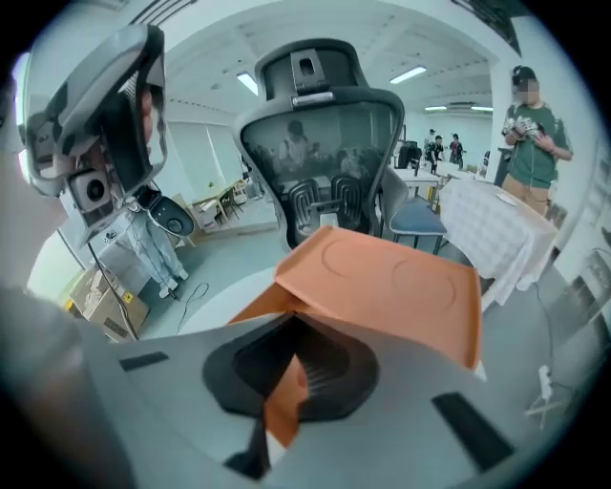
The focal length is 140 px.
Operator: Where along the depth axis is the point at column 390, row 182, counting from the camera in feet? A rough figure will do.
Robot: 2ft
Operator: The point at column 424, row 154 is how far from the camera in feet? A rough figure will do.
Robot: 9ft
Operator: Next: the point at column 229, row 148 or the point at column 365, row 120, which is closer to the camera?
Robot: the point at column 365, row 120
Operator: Which object, the point at column 332, row 121 or the point at column 259, row 265, has more distance to the camera?
Robot: the point at column 259, row 265
Operator: What is the distance between the camera and the point at column 209, row 246 in feet? A rough figure will do.
Robot: 7ft
Operator: Give the 3D distance separating the point at column 332, row 121 and the point at column 424, row 154. [feet] A rough figure will do.
Robot: 15ft
Operator: Any idea how far the point at column 390, row 182 is from the point at column 229, row 148 in feet? A rough figure will do.
Robot: 16ft
